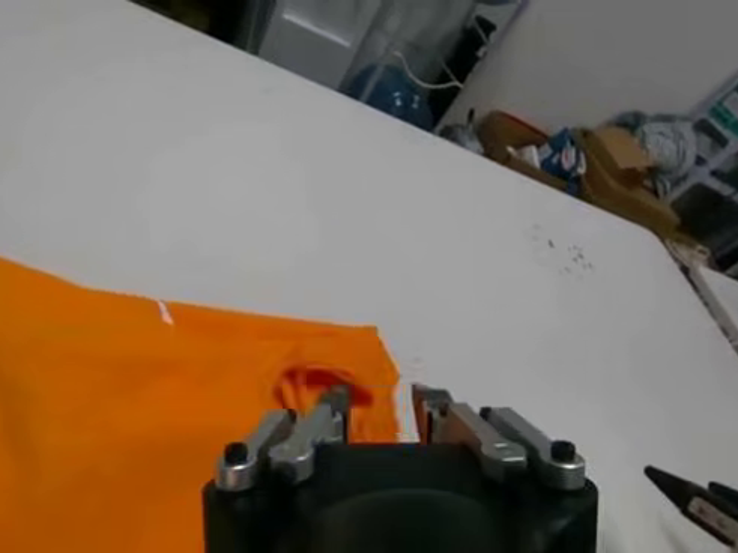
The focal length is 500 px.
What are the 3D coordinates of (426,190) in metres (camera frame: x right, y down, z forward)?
(0.066, -0.100, 0.578)

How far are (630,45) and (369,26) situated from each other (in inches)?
50.22

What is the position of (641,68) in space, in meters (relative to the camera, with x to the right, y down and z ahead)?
(1.224, -0.936, 2.236)

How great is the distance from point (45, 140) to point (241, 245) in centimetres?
15.7

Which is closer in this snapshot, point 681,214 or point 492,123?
point 492,123

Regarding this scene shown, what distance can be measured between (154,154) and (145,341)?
0.186m

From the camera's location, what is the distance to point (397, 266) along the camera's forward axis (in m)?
0.464

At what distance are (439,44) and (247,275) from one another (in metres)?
1.932

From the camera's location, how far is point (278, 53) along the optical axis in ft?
5.184

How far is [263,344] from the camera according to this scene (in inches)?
12.77

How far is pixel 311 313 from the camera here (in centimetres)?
37.6

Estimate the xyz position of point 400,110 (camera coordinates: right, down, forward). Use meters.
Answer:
(0.114, -0.606, 1.811)

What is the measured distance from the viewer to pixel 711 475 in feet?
1.666

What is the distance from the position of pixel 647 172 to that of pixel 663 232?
0.318 metres

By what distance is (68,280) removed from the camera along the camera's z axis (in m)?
0.296

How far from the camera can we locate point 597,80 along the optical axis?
225.4 cm

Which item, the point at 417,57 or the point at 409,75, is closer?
the point at 409,75

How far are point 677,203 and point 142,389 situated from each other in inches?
110.20

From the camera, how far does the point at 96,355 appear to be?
25.9 cm

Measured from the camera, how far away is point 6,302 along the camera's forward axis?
9.59 inches

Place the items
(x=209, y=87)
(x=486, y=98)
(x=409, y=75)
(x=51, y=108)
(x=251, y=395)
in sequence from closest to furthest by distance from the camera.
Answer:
1. (x=251, y=395)
2. (x=51, y=108)
3. (x=209, y=87)
4. (x=409, y=75)
5. (x=486, y=98)

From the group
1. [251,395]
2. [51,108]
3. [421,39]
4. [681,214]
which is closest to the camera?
[251,395]

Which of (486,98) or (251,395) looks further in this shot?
(486,98)
